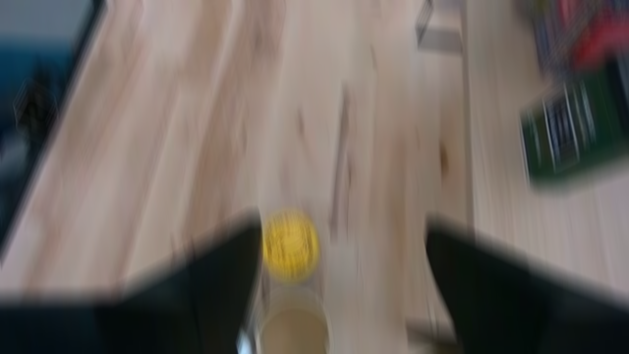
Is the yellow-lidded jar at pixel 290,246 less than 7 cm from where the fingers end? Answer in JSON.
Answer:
{"estimate": false}
